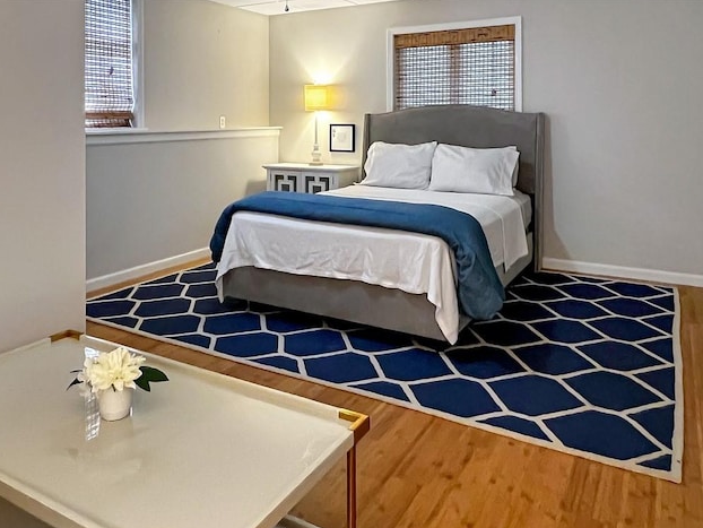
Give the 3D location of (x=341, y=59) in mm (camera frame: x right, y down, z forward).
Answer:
(-89, -1887, 5653)

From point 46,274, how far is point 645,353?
112 inches

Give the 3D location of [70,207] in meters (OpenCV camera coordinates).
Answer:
(-0.92, -0.19, 2.01)

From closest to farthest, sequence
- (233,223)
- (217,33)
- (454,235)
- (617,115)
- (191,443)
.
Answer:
(191,443) → (454,235) → (233,223) → (617,115) → (217,33)

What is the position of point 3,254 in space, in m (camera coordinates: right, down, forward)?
(-1.04, -0.03, 1.83)

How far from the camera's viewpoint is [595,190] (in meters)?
4.72

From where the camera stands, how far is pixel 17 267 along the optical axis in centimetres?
187

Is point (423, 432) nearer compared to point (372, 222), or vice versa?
point (423, 432)

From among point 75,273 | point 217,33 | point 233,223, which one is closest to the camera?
point 75,273

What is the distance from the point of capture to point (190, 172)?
5.11 m

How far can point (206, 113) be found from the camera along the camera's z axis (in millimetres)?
5398

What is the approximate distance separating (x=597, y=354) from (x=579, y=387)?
0.45 meters

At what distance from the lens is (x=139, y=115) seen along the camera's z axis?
4791 mm

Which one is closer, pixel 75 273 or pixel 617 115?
pixel 75 273

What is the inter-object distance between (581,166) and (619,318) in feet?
4.82

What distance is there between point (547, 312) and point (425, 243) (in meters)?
1.21

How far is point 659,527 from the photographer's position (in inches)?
72.1

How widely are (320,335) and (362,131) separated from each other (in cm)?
273

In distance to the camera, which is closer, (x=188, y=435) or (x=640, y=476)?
(x=188, y=435)

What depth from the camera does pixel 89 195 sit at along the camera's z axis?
4284mm

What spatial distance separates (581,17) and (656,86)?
75 cm

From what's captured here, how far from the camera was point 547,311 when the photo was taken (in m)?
3.88

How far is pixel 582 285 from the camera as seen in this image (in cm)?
449
